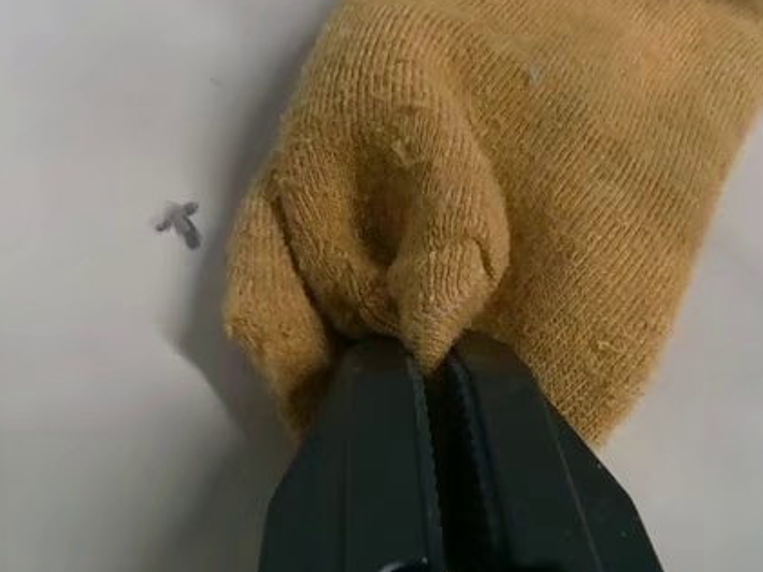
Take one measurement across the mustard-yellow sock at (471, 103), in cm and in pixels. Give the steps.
Real size ≈ 6.7 cm
Opposite edges: (326, 26), (706, 229)
Size in pixels = √((706 - 326)² + (229 - 26)²) = 431 px
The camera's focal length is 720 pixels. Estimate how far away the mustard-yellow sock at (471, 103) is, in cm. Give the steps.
Depth = focal length · real size / size in pixels = 720 · 6.7 / 431 = 11.2 cm
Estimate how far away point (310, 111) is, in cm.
10.2
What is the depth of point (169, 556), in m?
0.09
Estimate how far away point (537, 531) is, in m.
0.06
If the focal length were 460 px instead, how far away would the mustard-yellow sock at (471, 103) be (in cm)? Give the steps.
Depth = focal length · real size / size in pixels = 460 · 6.7 / 431 = 7.2 cm
